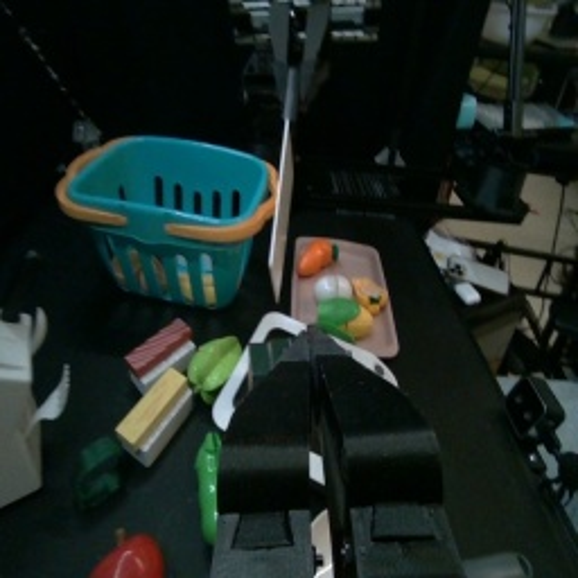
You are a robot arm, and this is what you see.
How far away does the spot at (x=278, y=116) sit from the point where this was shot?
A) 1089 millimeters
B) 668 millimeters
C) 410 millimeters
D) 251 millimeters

B) 668 millimeters

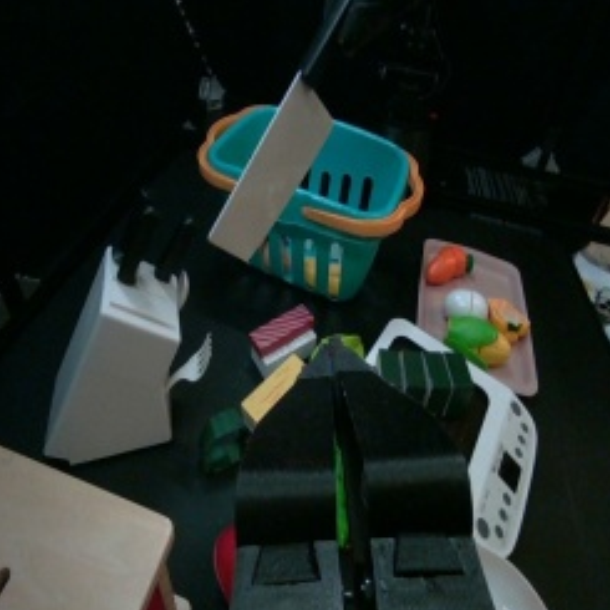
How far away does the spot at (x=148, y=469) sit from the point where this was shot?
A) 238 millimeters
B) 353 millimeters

B) 353 millimeters

